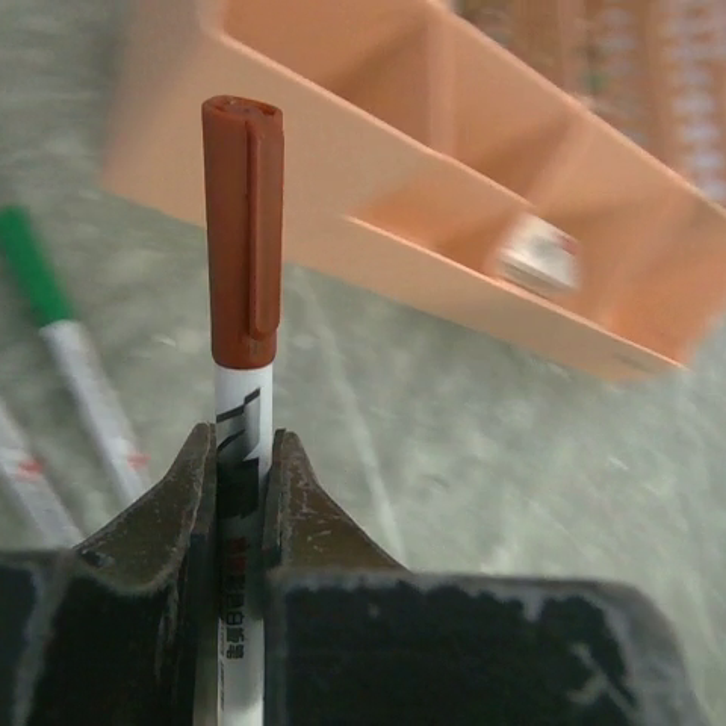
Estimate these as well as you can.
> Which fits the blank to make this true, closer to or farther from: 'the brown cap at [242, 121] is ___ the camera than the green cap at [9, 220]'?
closer to
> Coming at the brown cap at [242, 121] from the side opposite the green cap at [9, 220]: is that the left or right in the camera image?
right
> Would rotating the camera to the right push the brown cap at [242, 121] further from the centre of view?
yes
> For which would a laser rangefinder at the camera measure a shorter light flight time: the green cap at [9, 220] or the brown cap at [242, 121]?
the brown cap
